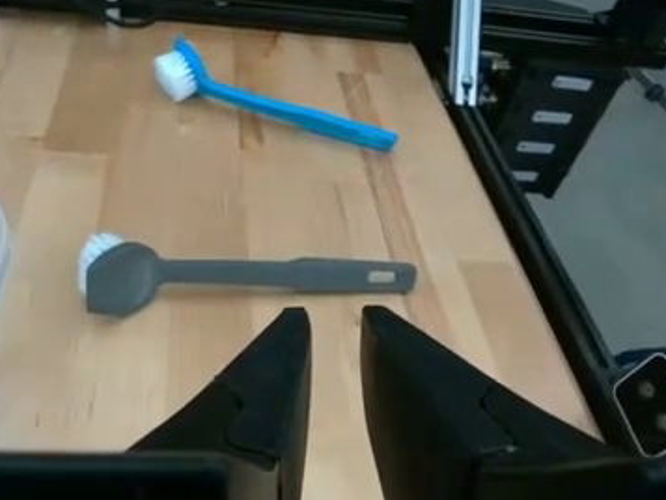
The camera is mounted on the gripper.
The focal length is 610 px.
viewer distance to the grey brush @ <235, 275>: 0.355 meters
closest to lens, pixel <222, 198> or the blue brush @ <282, 111>: Pixel <222, 198>
pixel <174, 155> camera distance: 0.440 meters
